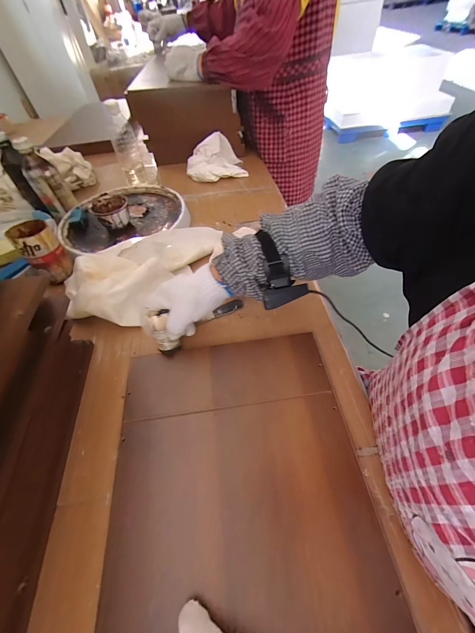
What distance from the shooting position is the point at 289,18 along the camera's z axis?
0.589 meters

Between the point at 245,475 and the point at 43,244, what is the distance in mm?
521

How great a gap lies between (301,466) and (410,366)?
0.619 feet

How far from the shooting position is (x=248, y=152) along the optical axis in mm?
913

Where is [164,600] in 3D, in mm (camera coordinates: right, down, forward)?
(-72, 279, 252)

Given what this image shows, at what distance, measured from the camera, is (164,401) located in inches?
14.48

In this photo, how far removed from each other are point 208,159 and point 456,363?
81.8 cm

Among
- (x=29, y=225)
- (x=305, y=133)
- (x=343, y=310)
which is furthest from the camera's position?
(x=343, y=310)

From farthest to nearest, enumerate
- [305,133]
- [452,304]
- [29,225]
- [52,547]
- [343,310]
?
[343,310]
[305,133]
[29,225]
[52,547]
[452,304]

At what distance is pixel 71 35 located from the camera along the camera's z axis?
167.8 centimetres

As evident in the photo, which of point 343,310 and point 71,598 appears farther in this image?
point 343,310

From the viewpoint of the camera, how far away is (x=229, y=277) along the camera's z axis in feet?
1.177

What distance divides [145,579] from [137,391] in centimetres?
20.6

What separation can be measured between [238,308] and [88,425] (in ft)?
0.964

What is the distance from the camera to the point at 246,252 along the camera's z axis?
35.8 centimetres

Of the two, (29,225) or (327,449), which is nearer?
(327,449)

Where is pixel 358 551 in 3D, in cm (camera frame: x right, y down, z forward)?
(12.6, 24.4, 26.7)

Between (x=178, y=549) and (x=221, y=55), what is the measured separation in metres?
0.979

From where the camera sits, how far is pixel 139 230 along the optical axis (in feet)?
1.989

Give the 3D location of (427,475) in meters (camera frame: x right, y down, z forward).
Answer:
(0.128, 0.107, 0.172)

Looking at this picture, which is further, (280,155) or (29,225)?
(280,155)

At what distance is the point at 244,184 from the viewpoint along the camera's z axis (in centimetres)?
76.6

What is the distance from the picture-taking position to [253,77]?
657mm
